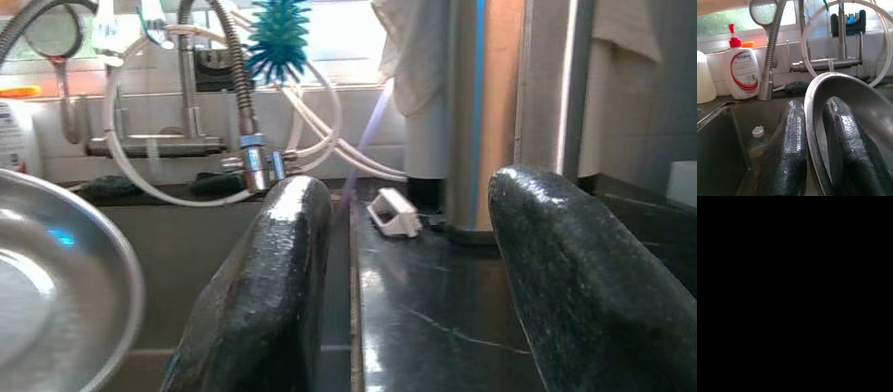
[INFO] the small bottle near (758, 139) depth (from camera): 40.8 centimeters.
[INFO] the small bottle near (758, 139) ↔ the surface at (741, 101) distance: 11.6 centimeters.
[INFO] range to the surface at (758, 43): 51.9 centimeters.
